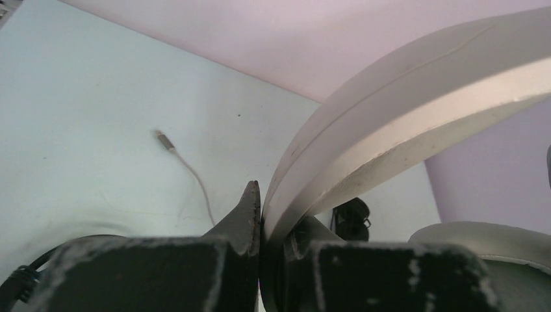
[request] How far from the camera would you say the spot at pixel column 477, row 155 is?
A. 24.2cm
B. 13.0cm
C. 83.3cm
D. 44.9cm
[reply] C
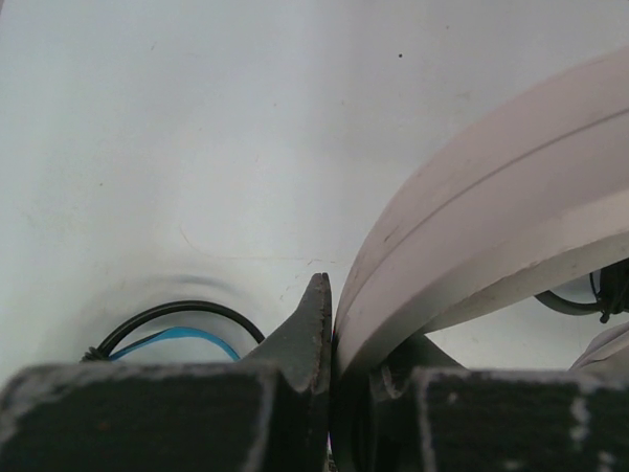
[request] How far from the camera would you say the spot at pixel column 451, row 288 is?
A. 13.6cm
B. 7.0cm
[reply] B
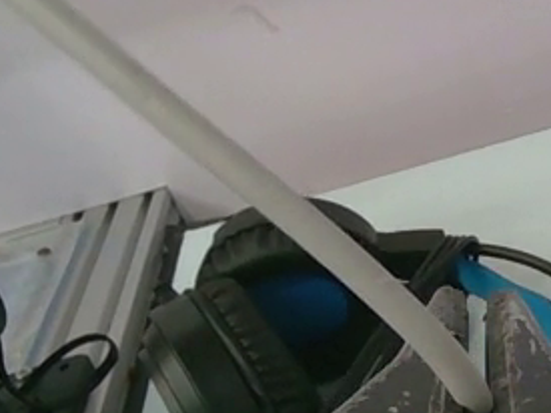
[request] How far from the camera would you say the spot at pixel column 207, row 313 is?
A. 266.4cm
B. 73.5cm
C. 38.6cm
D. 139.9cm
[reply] C
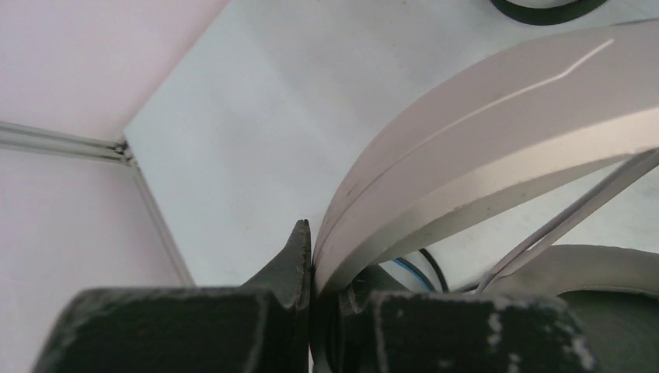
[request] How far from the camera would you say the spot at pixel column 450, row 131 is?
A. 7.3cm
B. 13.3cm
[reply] A
